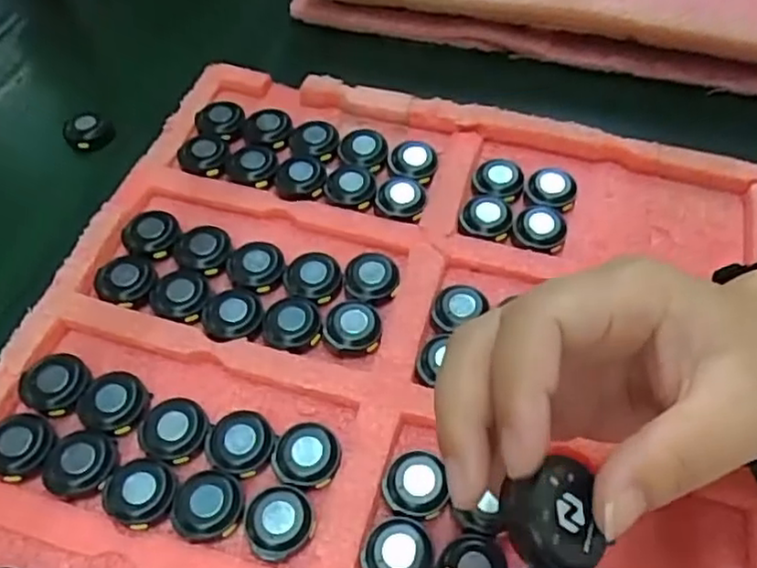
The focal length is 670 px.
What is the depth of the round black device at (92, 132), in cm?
45.4
